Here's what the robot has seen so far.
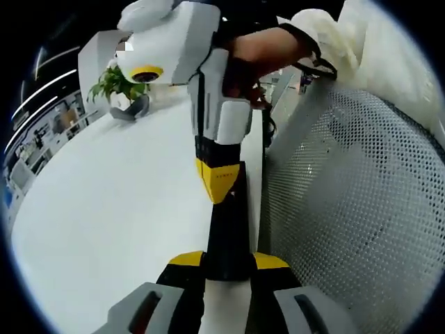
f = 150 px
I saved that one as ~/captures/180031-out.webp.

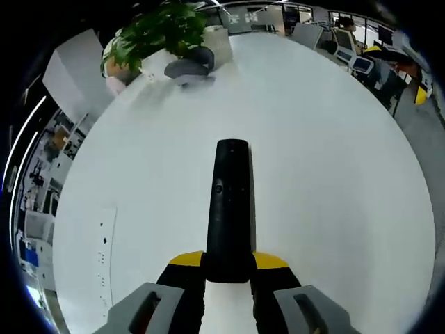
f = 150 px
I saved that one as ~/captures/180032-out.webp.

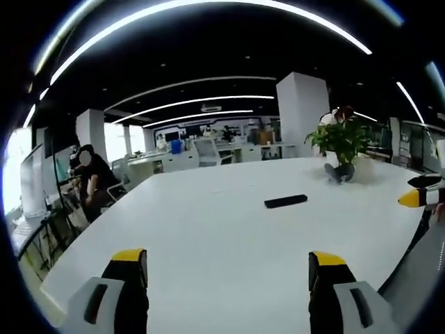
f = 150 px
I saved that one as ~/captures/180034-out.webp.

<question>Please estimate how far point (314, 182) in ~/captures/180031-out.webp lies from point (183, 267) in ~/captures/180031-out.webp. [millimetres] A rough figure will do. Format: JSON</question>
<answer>{"estimate_mm": 134}</answer>
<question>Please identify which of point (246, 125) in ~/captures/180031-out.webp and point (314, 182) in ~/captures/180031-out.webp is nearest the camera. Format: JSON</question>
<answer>{"estimate": "point (246, 125) in ~/captures/180031-out.webp"}</answer>
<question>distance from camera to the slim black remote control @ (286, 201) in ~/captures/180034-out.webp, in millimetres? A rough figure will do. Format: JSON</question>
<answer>{"estimate_mm": 451}</answer>
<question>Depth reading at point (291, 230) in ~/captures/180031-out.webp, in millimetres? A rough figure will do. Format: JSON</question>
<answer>{"estimate_mm": 132}</answer>
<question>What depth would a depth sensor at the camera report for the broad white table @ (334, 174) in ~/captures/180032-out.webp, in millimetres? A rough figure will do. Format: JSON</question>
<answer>{"estimate_mm": 145}</answer>
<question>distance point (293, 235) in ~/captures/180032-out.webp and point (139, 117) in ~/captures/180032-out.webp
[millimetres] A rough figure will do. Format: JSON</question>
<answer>{"estimate_mm": 420}</answer>
